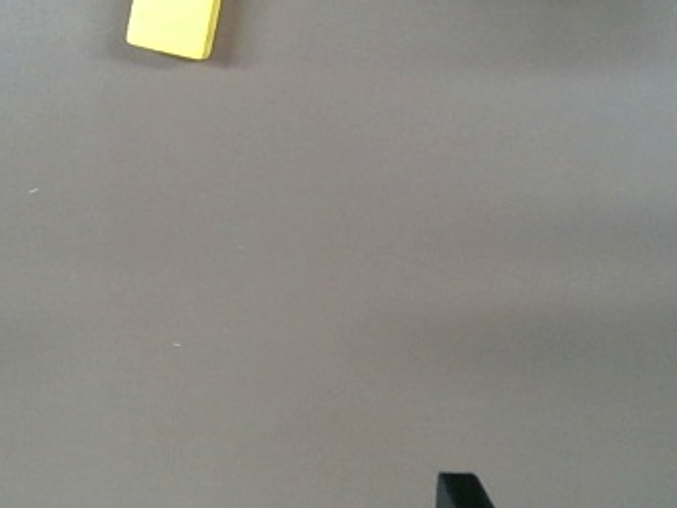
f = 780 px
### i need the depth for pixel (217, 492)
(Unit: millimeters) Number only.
606

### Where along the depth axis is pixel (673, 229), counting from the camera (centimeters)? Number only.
57.4

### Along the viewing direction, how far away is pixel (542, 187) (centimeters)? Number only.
56.1

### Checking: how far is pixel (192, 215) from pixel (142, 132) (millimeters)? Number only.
68

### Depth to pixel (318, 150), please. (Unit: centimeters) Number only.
54.5

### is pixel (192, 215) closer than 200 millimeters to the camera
Nope.

